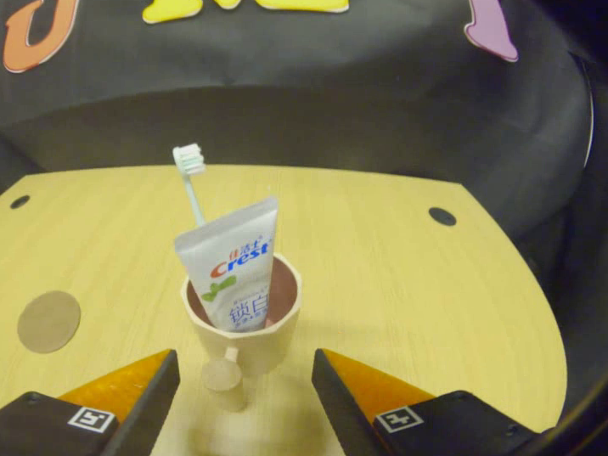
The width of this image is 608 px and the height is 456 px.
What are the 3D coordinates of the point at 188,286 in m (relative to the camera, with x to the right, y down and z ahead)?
(-0.067, 0.040, 0.146)

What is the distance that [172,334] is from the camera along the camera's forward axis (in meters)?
0.203

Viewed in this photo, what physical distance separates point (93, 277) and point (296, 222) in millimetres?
266

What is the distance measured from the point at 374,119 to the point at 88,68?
0.527 metres

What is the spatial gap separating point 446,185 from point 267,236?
1.743ft

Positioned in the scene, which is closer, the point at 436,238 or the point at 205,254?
the point at 205,254

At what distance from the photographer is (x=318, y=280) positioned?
0.283 meters

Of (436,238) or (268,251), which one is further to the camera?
(436,238)

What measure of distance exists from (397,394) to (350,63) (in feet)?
1.489

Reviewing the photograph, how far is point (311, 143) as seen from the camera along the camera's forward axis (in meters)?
0.454

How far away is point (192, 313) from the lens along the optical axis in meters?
0.129

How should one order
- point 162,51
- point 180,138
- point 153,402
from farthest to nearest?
point 180,138
point 162,51
point 153,402

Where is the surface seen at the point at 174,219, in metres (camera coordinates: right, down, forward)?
(-0.172, -0.014, 0.334)

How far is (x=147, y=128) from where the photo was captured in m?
0.397

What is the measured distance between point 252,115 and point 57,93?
0.409 meters

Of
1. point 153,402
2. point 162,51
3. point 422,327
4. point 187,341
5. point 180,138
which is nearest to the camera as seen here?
point 153,402

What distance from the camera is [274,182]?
0.437 m

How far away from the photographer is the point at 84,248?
0.867 feet

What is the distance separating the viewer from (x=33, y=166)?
39.3 cm

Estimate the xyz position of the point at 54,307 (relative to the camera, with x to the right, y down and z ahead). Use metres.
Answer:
(-0.262, 0.098, 0.186)

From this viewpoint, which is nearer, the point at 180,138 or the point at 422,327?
the point at 422,327

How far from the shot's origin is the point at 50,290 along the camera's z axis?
7.90 inches

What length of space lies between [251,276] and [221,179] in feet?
1.165
